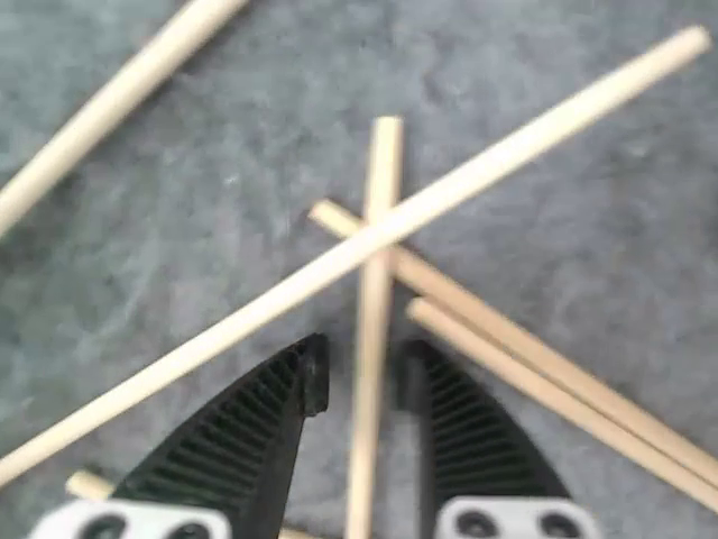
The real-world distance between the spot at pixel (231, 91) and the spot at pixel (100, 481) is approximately 10.3 centimeters.
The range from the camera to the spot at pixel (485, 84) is 10.2 centimeters.
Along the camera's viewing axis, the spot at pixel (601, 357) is 12.3 centimeters out.
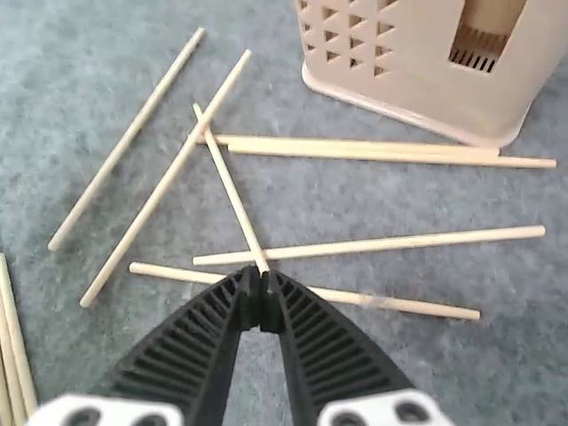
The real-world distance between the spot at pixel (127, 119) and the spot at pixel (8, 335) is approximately 15.7 centimeters.
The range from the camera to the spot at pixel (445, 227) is 22.7 centimeters.
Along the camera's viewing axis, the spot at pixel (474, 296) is 21.1 centimeters out.
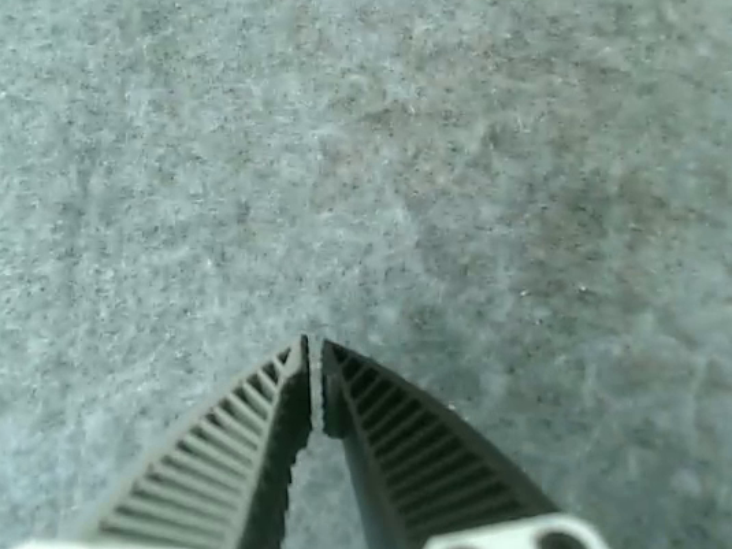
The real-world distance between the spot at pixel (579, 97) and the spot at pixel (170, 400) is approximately 13.4 centimeters.
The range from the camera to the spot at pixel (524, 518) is 8.0 centimeters.
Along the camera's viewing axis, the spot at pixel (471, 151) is 16.6 centimeters out.
